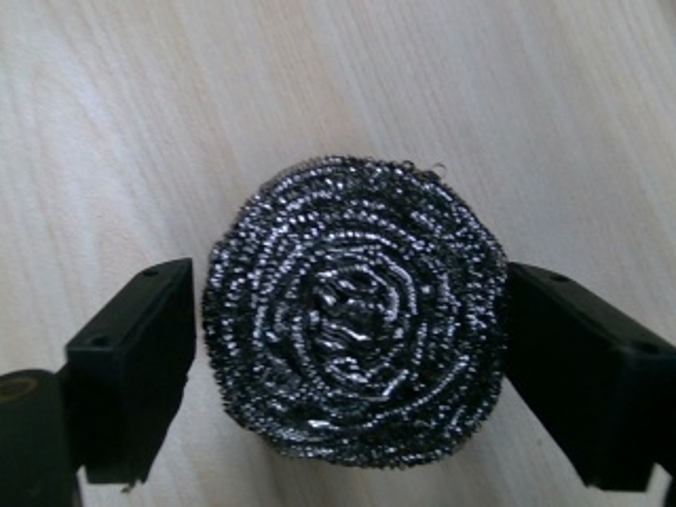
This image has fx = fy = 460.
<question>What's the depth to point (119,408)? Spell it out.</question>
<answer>six centimetres</answer>
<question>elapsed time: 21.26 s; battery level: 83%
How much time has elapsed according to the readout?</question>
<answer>The elapsed time is 21.26 s.</answer>
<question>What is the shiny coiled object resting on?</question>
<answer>A light wood-grain surface</answer>
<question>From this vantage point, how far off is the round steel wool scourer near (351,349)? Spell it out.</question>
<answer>nine centimetres</answer>
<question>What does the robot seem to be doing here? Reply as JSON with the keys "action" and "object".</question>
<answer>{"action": "grasping or positioning to grasp", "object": "metal scouring pad"}</answer>
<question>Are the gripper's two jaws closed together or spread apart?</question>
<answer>Spread apart</answer>
